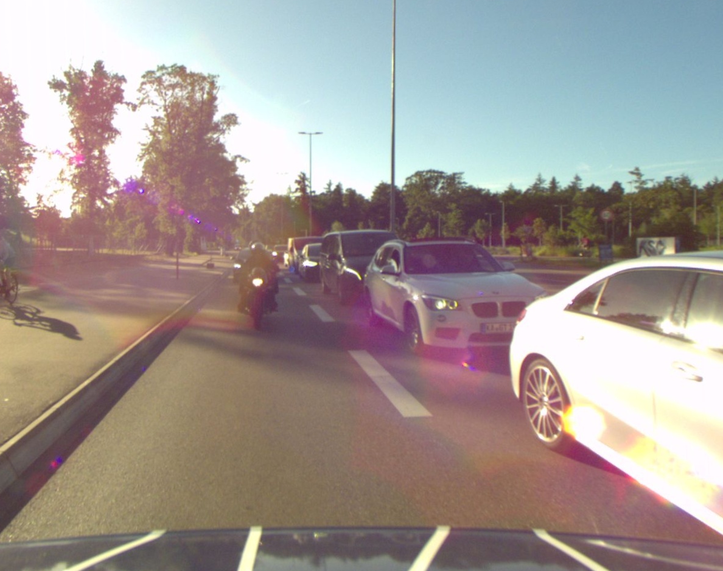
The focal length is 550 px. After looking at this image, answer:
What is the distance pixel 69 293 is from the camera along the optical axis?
50.9ft

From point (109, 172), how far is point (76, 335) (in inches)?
1953

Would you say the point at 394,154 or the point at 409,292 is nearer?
the point at 409,292

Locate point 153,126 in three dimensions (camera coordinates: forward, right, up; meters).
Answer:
(66.57, -27.00, 20.42)

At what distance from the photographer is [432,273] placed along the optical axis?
922cm

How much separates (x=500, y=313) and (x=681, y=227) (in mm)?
38307

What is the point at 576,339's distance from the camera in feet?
13.1

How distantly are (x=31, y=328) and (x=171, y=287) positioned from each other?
9541 mm

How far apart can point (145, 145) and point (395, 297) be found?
64723 millimetres

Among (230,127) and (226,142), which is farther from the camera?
(230,127)

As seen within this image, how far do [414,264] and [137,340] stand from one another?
447 cm

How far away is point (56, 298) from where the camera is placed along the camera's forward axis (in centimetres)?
1405

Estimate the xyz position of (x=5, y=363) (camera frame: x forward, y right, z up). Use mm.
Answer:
(6435, -4567, -1026)

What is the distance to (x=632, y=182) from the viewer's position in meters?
43.1

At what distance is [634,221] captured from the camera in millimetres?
43184

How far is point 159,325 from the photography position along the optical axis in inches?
393

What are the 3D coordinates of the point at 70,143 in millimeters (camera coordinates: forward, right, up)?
(46958, -27340, 13269)

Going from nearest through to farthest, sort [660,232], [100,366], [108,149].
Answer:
[100,366], [660,232], [108,149]

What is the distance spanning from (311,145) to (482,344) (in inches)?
1900

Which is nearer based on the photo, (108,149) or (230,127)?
(108,149)

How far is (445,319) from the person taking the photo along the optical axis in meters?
7.27

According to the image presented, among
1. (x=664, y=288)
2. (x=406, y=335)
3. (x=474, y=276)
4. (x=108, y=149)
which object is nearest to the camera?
(x=664, y=288)

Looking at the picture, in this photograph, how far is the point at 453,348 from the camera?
277 inches
